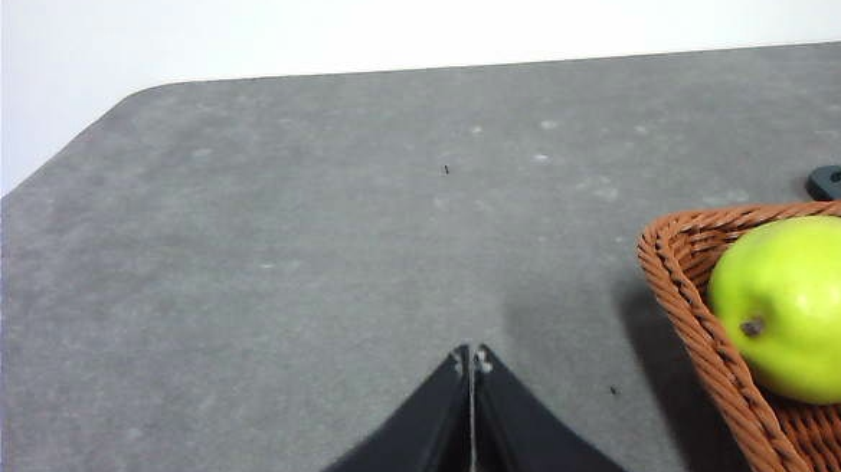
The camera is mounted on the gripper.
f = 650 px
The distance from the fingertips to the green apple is 16.3 cm.
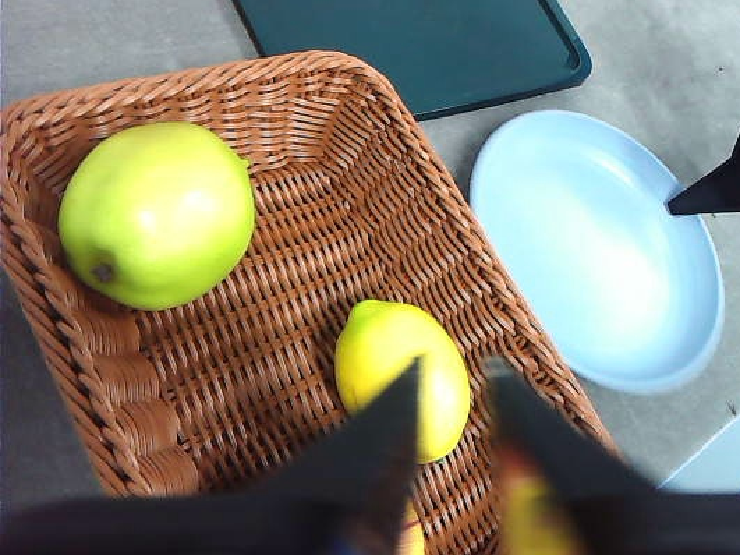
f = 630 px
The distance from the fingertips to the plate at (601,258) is 33.6 cm.
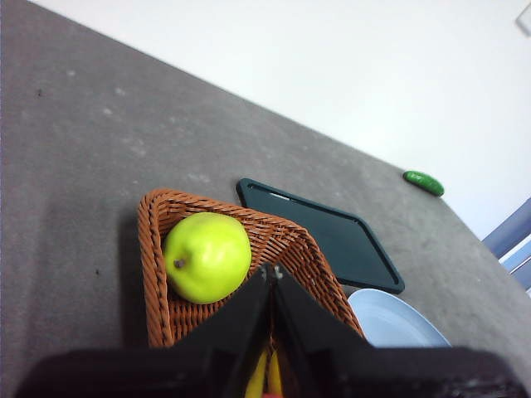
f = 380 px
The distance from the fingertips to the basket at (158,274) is 15.4 cm.
